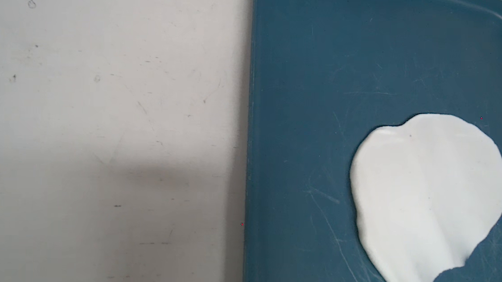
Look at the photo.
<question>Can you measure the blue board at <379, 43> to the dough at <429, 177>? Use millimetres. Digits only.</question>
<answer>102</answer>
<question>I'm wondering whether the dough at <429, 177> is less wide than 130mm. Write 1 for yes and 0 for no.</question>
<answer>1</answer>
